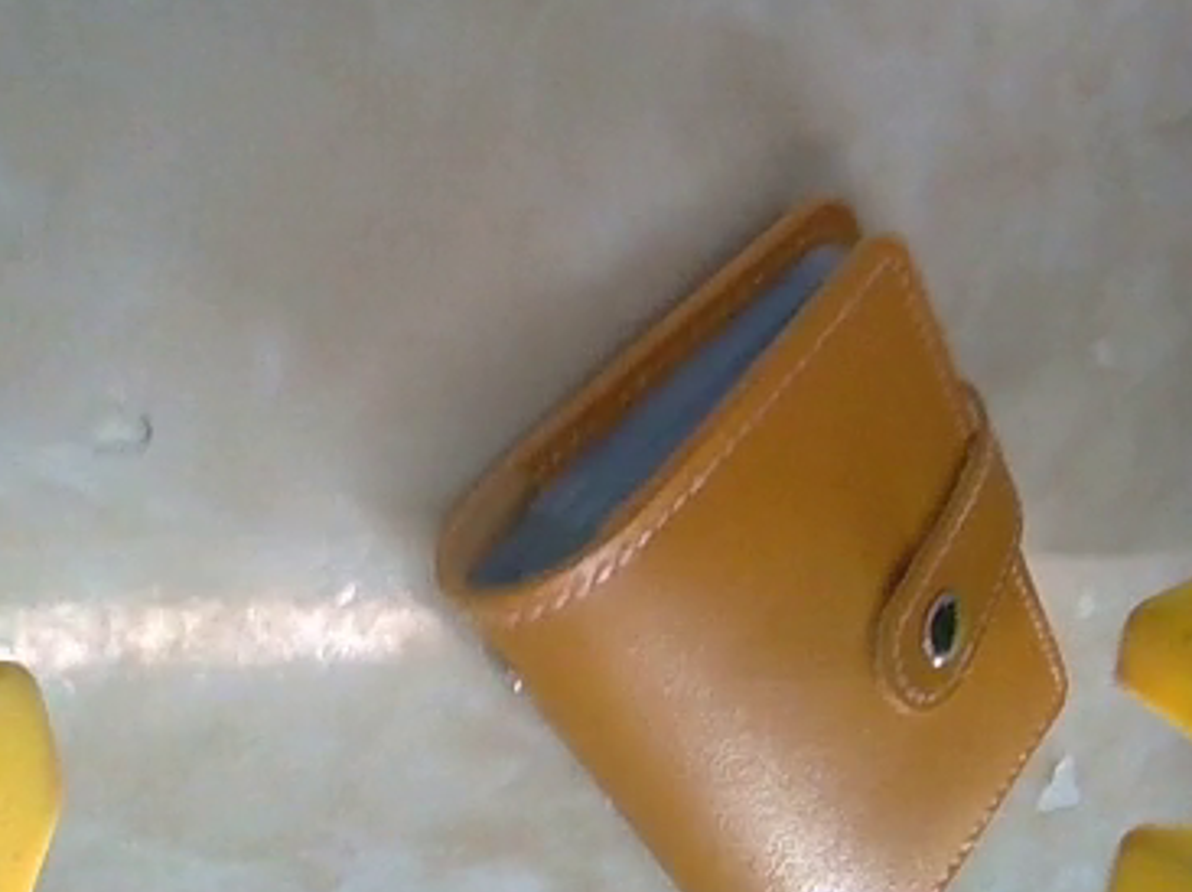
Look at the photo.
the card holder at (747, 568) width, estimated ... 7.3 cm.
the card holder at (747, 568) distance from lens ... 15.7 cm.
